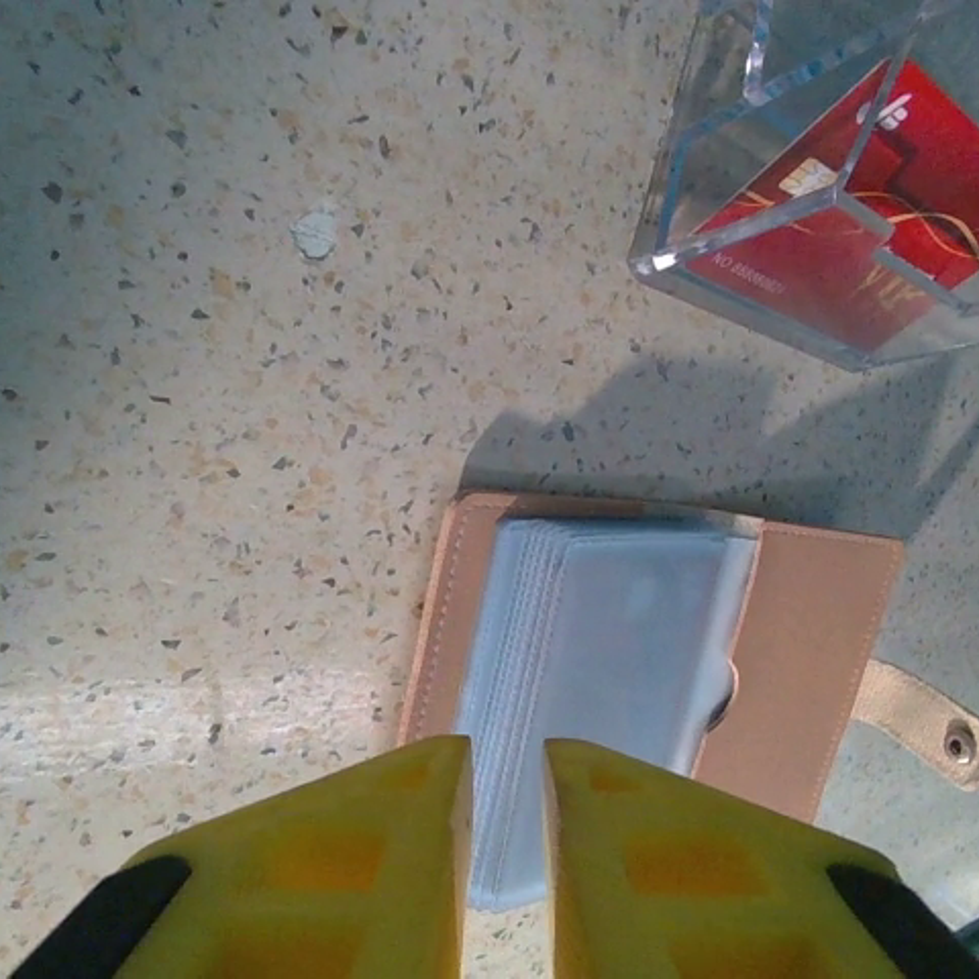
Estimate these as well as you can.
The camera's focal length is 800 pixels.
- On which side, left or right, of the fingers is the red card?
- Right.
- Give the along-axis distance from the fingertip plane to the red card.
- Approximately 12.1cm.
- Check the wrist cam and decide if the hand goes up or down to aim at the red card.
- Up.
